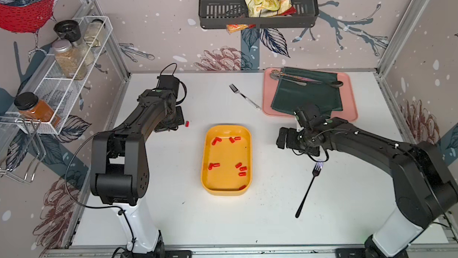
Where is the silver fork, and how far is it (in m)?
(257, 106), 1.101 m
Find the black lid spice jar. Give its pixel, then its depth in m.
(69, 29), 0.748 m
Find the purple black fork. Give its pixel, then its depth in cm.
(318, 167), 92.8 cm
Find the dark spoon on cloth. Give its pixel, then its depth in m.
(277, 74), 1.207 m
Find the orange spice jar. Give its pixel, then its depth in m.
(27, 103), 0.595 m
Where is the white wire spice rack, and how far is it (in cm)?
(44, 111), 63.8 cm
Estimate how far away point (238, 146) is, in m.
0.979
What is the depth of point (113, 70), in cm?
119.6
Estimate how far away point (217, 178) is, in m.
0.914
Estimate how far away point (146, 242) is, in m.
0.617
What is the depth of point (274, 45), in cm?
120.3
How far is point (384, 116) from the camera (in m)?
1.080
